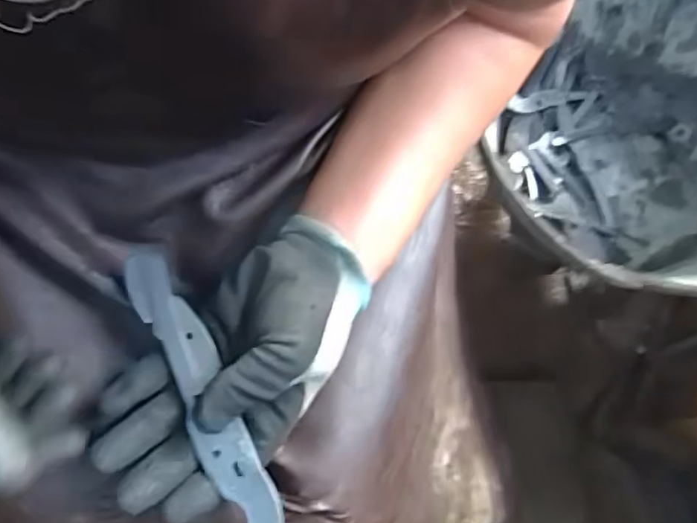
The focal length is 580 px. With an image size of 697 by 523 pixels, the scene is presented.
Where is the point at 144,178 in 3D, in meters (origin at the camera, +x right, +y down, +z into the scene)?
(-0.121, -0.049, 0.344)

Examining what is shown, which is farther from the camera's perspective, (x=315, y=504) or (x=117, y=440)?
(x=315, y=504)

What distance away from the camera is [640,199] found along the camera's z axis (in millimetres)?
752

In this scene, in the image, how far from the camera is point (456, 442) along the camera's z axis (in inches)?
19.46

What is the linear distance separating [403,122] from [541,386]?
0.62 metres

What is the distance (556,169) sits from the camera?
71.3 centimetres

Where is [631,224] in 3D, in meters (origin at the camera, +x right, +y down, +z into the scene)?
(0.352, -0.046, 0.736)

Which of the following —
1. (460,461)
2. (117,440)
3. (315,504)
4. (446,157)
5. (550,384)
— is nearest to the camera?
(117,440)

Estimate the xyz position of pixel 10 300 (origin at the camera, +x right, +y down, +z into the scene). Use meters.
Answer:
(-0.199, 0.023, 0.339)

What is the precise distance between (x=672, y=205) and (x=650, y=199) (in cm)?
2.8

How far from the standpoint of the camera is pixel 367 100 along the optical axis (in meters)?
0.36

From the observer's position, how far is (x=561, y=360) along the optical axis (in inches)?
33.48

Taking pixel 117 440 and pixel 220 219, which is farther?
pixel 220 219

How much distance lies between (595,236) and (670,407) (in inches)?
8.80

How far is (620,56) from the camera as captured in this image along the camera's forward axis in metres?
0.78

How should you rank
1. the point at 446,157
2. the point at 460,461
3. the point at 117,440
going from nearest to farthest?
the point at 117,440
the point at 446,157
the point at 460,461

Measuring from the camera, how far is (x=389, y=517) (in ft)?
1.21

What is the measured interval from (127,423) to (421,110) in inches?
9.25

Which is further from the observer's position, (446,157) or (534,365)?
(534,365)

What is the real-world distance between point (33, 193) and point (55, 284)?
5.5 centimetres

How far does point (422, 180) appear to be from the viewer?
35.0 cm

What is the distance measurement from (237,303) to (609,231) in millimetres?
543

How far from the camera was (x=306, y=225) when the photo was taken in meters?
0.34
